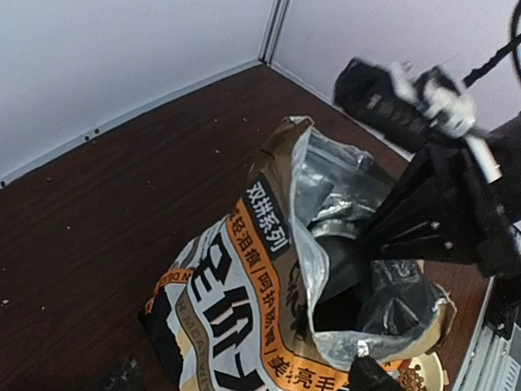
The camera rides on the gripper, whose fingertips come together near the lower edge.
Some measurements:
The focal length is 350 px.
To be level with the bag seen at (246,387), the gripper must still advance 2.3 inches.
